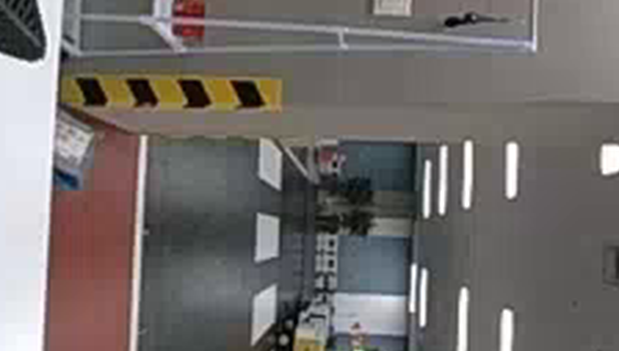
1. What distance is point (139, 203) from the camera at? Round it.
Approximately 3.0m
2. What distance is point (520, 23) from the camera at? Round it.
Approximately 2.0m
3. What distance is point (283, 272) from the camera at? Round it.
Approximately 9.0m
4. What distance is point (302, 197) from the camera at? Round it.
Approximately 11.4m
